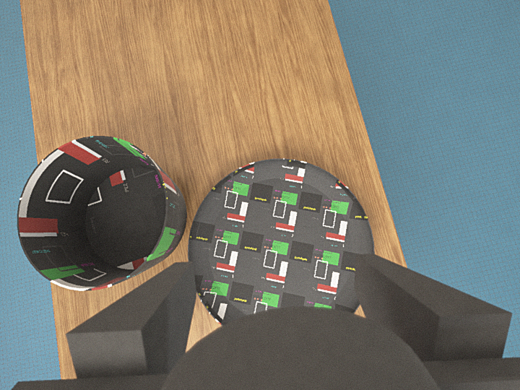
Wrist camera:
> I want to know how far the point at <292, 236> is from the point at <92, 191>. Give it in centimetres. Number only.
30.8
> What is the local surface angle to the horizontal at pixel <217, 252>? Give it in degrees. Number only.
0
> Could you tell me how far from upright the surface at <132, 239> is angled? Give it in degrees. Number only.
90
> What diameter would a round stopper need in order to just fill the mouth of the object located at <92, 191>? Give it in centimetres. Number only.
17.4
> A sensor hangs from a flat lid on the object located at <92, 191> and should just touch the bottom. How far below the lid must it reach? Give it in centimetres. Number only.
10.6
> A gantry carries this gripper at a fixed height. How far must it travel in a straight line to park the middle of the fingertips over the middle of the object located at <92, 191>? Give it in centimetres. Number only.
21.7
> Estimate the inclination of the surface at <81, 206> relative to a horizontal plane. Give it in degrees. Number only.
83
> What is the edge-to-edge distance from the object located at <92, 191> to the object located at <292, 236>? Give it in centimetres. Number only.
1.2
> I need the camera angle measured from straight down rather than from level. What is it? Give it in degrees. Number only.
9
